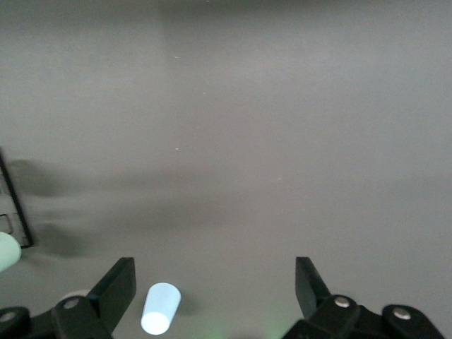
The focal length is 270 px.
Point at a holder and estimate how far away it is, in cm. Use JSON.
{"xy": [18, 205], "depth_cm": 57.4}
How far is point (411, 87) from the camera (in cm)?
52.0
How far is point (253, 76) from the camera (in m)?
0.51
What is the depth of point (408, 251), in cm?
61.6
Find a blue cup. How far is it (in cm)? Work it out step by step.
Pixel: (161, 308)
Endpoints: (144, 303), (175, 314)
Apparent size = sqrt((175 - 144)^2 + (314 - 303)^2) = 33 px
Physical size: about 7.0 cm
Depth = focal length * physical size / apparent size = 270 * 7.0 / 33 = 57.3 cm
